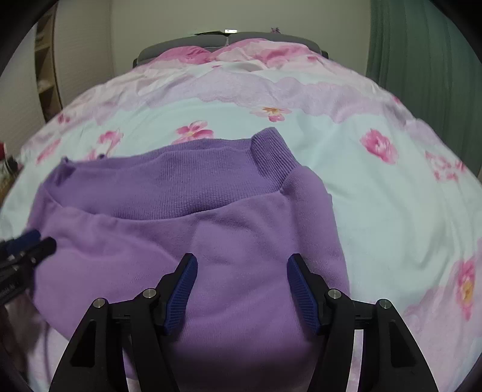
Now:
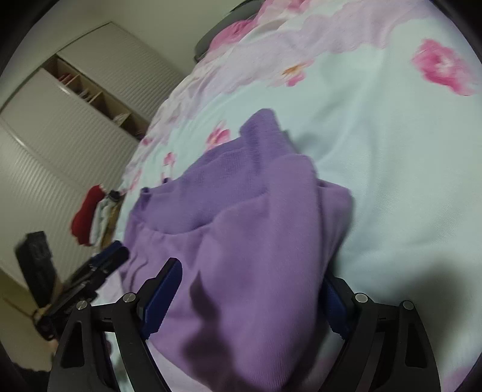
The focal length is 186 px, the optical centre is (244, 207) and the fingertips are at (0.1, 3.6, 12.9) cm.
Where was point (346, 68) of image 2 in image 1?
[310, 125]
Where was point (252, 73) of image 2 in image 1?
[231, 96]
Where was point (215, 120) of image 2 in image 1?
[189, 117]
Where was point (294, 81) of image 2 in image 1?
[275, 119]
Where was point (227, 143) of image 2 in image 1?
[225, 141]
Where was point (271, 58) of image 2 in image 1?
[251, 92]
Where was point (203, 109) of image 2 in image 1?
[169, 104]
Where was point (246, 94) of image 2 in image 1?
[226, 110]
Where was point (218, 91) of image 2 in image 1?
[191, 95]
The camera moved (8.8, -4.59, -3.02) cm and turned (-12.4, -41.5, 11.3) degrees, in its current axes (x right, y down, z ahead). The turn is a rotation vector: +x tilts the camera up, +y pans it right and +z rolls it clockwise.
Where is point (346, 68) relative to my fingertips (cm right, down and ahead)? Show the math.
In image 1: (310, 125)
Lens distortion: noticeable, but triangulation still works here
Without the rotation = (310, 125) rotated by (12.4, 41.5, -11.3) degrees = (579, -103)
Parallax in x = 579 − 346 = 233 px
Pixels from centre = 579 − 244 = 335 px
Depth = (focal length × move right − pixels from centre × move ahead) / parallax = (186 × 8.8 − 335 × (-3.02)) / 233 = (1636.8 − (-1011.7)) / 233 = 2648.5 / 233 = 11.4 cm
Right of the camera ≈ 9.4 cm
Down from the camera ≈ -12.7 cm
Offset = (right, down, depth) − fingertips = (9.4, -12.7, 11.4) − (0.1, 3.6, 12.9) = (9.3, -16.3, -1.5) cm
Between the fingers? no
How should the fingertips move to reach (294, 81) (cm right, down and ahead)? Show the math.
In image 1: (275, 119)
Lens distortion: noticeable, but triangulation still works here
Without the rotation = (275, 119) rotated by (12.4, 41.5, -11.3) degrees = (456, -38)
Parallax in x = 456 − 294 = 162 px
Pixels from centre = 456 − 244 = 212 px
Depth = (focal length × move right − pixels from centre × move ahead) / parallax = (186 × 8.8 − 212 × (-3.02)) / 162 = (1636.8 − (-640.24)) / 162 = 2277.04 / 162 = 14.1 cm
Right of the camera ≈ 4.8 cm
Down from the camera ≈ -11.8 cm
Offset = (right, down, depth) − fingertips = (4.8, -11.8, 14.1) − (0.1, 3.6, 12.9) = (4.7, -15.4, 1.2) cm
Between the fingers? no
